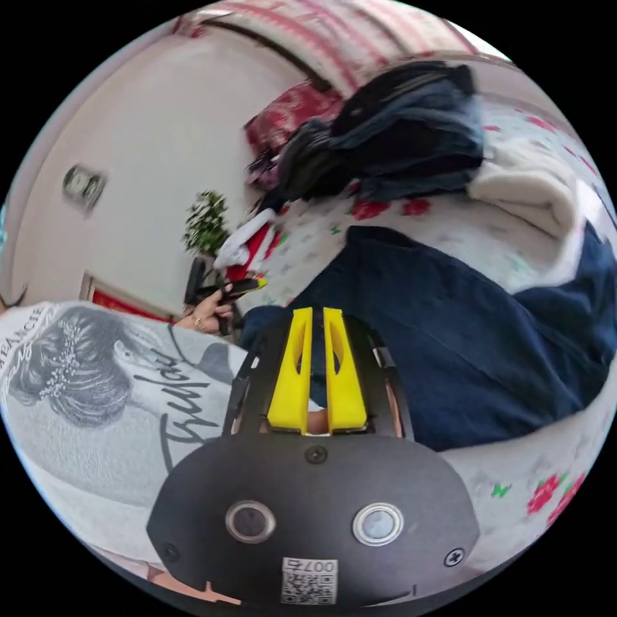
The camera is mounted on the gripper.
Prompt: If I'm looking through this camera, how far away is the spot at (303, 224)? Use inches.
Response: 30.5 in

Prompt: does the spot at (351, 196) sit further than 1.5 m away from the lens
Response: no

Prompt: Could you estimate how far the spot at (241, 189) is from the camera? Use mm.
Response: 1378 mm

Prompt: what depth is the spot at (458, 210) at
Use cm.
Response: 31.6 cm

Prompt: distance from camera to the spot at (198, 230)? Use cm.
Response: 101.3 cm

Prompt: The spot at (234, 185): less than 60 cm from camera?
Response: no

